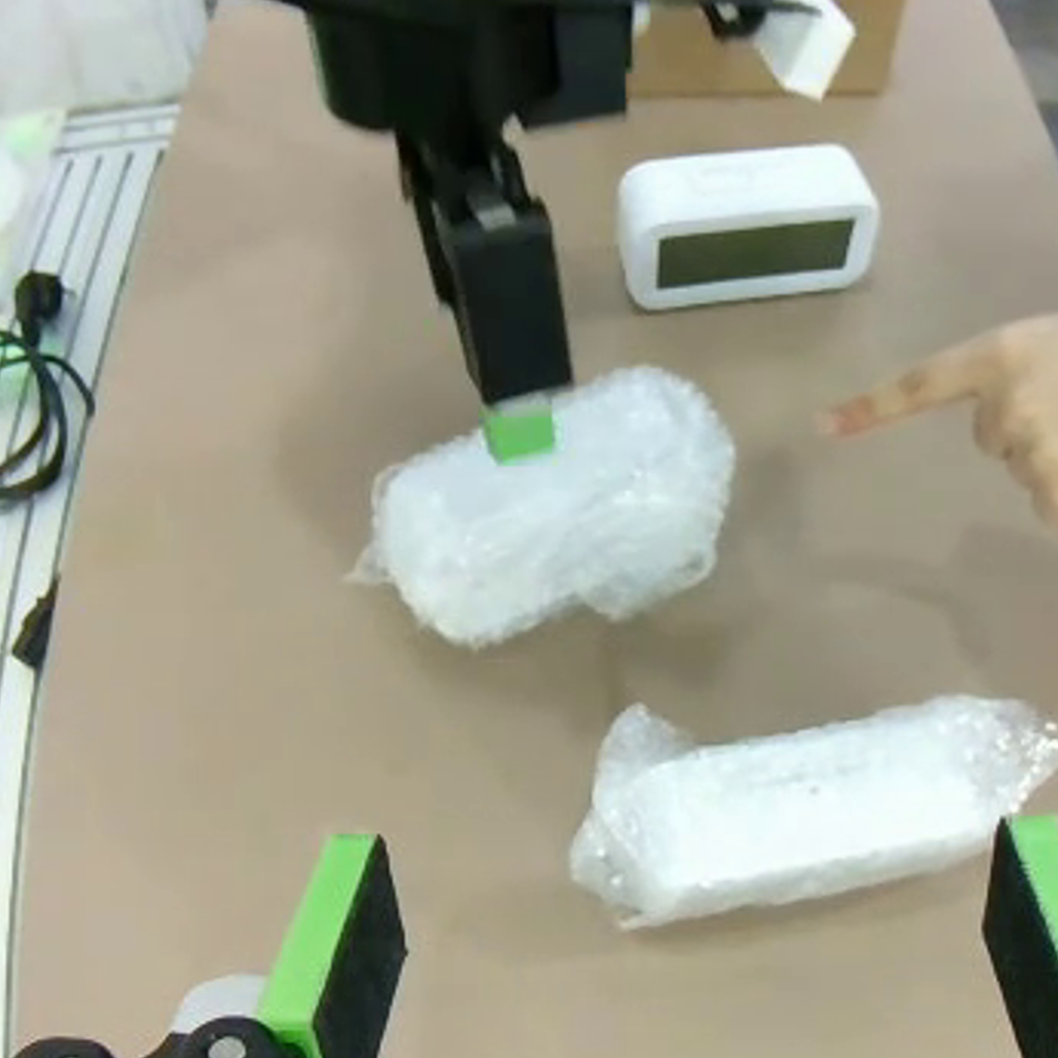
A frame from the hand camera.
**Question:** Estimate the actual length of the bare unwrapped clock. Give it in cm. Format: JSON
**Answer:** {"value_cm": 14.1}

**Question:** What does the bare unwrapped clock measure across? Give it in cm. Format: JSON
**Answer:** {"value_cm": 8.2}

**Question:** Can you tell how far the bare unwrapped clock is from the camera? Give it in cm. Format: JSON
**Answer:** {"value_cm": 56.8}

